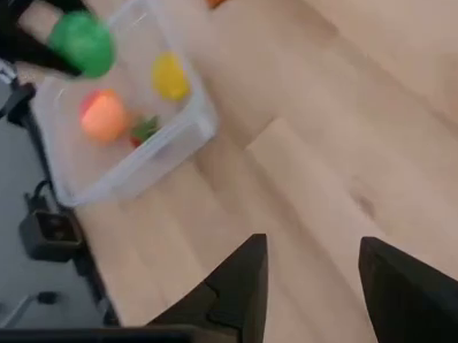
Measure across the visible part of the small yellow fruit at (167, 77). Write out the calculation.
Physical size ~ 4.3 cm
Opposite edges: (157, 59), (180, 99)
Apparent size = sqrt((180 - 157)**2 + (99 - 59)**2) = 46 px
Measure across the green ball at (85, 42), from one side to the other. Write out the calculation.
Physical size ~ 3.9 cm
Opposite edges: (70, 61), (102, 23)
Apparent size = sqrt((102 - 70)**2 + (61 - 23)**2) = 50 px
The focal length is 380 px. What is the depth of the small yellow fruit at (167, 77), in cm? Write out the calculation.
Depth = focal length * physical size / apparent size = 380 * 4.3 / 46 = 35.5 cm
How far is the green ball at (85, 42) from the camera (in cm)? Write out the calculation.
Depth = focal length * physical size / apparent size = 380 * 3.9 / 50 = 29.6 cm
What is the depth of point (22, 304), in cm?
157.0
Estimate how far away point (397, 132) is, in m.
0.29
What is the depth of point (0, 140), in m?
1.97
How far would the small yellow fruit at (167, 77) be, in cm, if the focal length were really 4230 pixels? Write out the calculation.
Depth = focal length * physical size / apparent size = 4230 * 4.3 / 46 = 395.4 cm
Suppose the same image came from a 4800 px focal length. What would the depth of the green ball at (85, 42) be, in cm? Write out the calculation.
Depth = focal length * physical size / apparent size = 4800 * 3.9 / 50 = 374.4 cm
